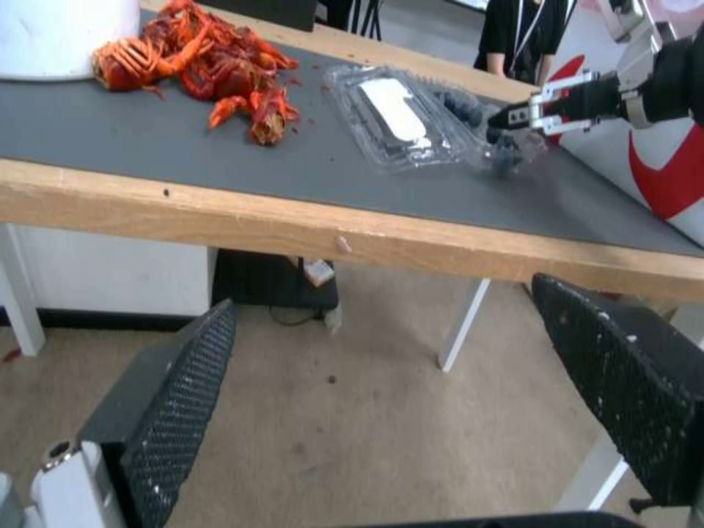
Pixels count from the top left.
Order the bowl at (392, 109) and point (687, 394) by distance to the camera: which is closest?
Point (687, 394).

How much is the distance from the bowl at (392, 109) to point (120, 286)?
39.5 inches.

From this vantage point, how far off is point (120, 286)?
41.3 inches.

